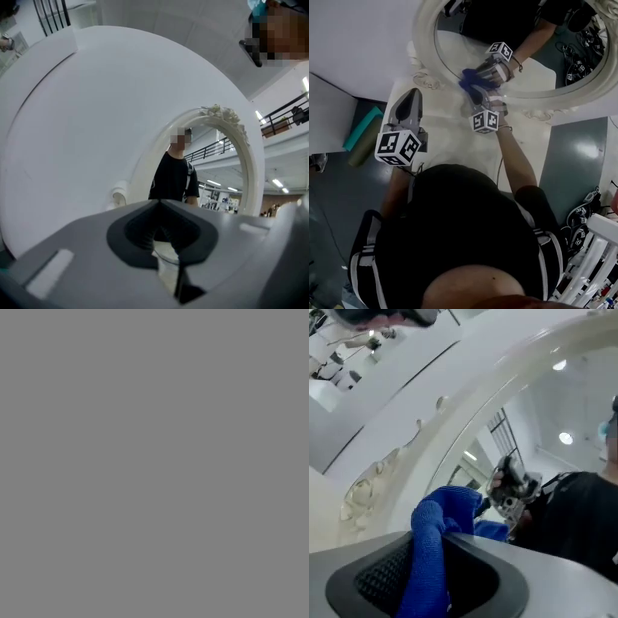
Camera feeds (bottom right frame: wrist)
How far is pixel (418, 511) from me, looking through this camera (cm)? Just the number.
10
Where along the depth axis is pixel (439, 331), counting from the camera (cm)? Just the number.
92
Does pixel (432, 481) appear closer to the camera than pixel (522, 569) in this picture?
No
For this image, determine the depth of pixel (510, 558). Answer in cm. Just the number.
7
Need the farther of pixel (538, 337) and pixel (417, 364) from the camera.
pixel (417, 364)
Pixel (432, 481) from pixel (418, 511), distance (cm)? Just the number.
10
